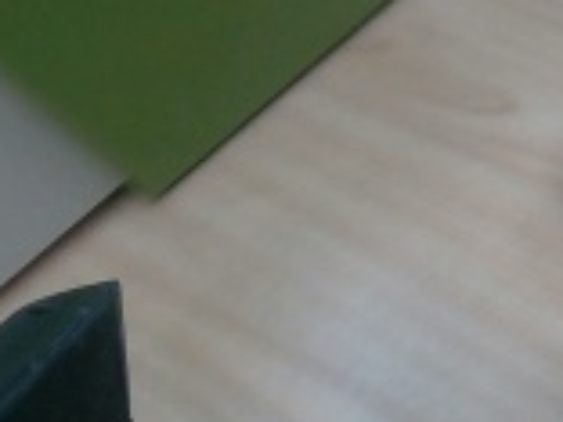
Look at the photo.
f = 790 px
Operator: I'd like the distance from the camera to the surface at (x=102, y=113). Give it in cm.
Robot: 16.9 cm.
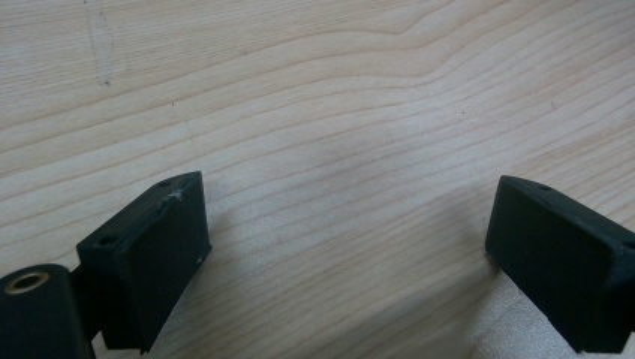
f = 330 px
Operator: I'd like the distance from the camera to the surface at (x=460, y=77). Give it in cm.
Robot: 13.2 cm.
